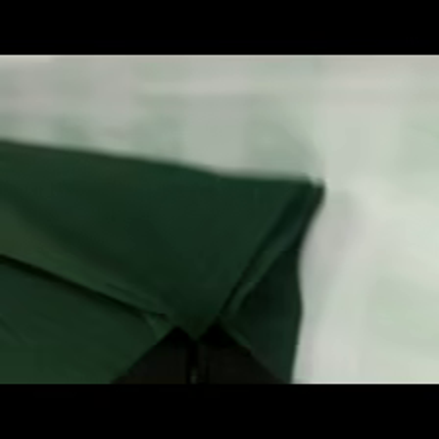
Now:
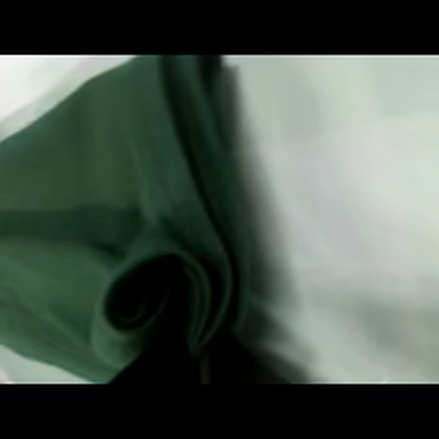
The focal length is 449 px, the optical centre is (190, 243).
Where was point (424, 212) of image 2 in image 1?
[371, 233]
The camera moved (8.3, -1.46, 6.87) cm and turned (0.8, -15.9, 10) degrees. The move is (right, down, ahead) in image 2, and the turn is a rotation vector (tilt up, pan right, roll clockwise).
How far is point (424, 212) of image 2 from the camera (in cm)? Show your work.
Same point in image 1: (371, 233)
Lens distortion: small
Corrected for the turn = (371, 233) rotated by (-0.8, 15.9, -10) degrees = (533, 189)
Shift in x = 533 - 424 = 109 px
Pixels from centre = 533 - 190 = 343 px
Depth = (focal length × move right - pixels from centre × move ahead) / shift = (449 × 8.3 - 343 × 6.87) / 109 = (3726.7 - 2356.41) / 109 = 1370.29 / 109 = 12.6 cm
